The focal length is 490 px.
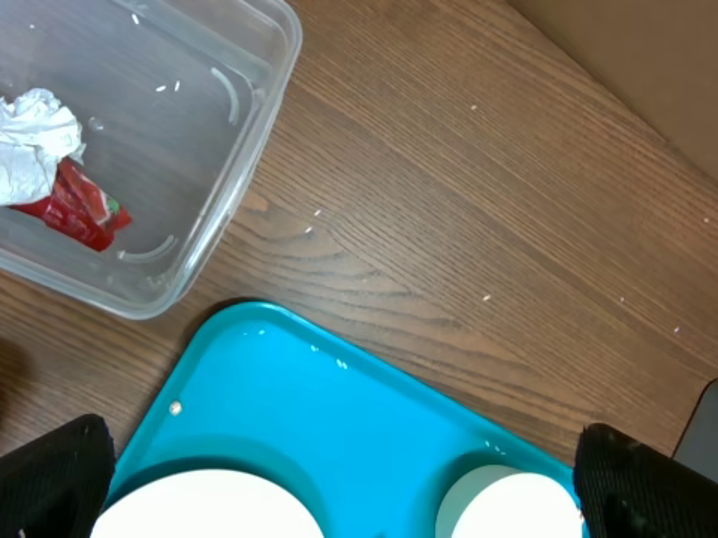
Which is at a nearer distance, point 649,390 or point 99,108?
point 99,108

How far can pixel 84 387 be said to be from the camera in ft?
1.069

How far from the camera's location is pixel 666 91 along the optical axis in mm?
411

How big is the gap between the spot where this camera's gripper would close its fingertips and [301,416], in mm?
288

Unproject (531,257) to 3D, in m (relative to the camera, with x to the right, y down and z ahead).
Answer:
(0.151, -0.010, 0.428)

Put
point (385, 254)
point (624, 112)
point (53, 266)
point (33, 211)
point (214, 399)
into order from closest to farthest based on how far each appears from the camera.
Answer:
point (33, 211), point (53, 266), point (214, 399), point (385, 254), point (624, 112)

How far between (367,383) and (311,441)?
0.061 m

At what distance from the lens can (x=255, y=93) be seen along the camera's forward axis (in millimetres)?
349

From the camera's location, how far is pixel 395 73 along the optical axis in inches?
15.19

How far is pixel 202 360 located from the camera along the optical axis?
0.346 m

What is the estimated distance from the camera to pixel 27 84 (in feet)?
1.002

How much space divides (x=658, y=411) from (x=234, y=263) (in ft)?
1.405

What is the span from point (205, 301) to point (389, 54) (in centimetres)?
23.8

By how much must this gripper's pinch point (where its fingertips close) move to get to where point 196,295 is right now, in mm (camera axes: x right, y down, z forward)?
(-113, -15, 251)

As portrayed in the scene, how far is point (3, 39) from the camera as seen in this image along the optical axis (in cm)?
30.0

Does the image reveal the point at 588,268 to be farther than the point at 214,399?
Yes

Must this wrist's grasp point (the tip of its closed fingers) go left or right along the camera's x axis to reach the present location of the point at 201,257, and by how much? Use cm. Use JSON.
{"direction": "left", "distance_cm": 10.9}

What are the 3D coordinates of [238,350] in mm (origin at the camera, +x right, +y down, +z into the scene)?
(-88, 60, 353)

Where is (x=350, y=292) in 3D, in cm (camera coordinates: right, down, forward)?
(-0.7, 1.8, 38.1)

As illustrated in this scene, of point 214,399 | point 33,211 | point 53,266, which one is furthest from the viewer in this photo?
point 214,399

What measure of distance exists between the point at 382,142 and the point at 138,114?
0.178 m

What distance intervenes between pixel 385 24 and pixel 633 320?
349 millimetres

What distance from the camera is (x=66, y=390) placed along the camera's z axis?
322 mm

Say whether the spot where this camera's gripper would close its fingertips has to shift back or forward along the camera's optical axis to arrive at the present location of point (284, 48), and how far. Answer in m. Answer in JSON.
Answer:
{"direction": "forward", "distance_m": 0.160}

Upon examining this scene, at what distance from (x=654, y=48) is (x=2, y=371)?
0.526m

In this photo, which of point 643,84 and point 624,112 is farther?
point 624,112

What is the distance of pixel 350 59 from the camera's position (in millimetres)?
375
